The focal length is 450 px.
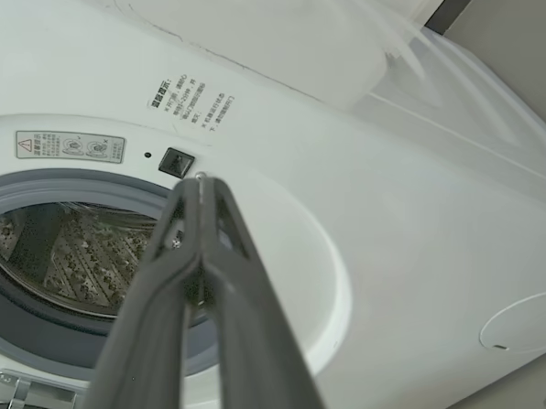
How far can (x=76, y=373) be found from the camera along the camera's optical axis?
21.50 inches

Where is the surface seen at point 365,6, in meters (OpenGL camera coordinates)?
(0.142, 0.305, -0.704)

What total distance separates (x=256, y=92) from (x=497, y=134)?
0.969 ft

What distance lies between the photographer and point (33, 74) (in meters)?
0.255

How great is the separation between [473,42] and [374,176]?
0.620 metres

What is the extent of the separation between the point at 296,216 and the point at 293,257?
0.058 meters

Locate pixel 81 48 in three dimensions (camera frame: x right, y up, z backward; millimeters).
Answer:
(-113, 93, -249)

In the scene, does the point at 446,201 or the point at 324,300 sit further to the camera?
the point at 324,300

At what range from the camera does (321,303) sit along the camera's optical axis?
476mm

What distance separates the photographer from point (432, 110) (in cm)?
41.8

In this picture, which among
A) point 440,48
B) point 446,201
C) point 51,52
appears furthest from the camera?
point 440,48

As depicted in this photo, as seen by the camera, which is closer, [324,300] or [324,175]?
[324,175]

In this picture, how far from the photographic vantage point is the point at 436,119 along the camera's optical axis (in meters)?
0.403

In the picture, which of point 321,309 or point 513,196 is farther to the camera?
point 321,309

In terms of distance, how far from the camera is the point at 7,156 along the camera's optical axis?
31.6 cm

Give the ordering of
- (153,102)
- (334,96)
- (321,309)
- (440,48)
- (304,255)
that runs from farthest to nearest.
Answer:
(440,48) > (321,309) > (304,255) > (334,96) > (153,102)

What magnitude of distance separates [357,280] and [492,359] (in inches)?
8.88

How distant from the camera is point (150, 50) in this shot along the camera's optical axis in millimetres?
256

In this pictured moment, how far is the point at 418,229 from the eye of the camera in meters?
0.384

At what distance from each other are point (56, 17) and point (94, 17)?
0.073 feet

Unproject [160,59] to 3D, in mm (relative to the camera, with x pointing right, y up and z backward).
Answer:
(-67, 87, -260)

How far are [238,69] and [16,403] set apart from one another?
50.5 centimetres

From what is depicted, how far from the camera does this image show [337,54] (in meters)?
0.399
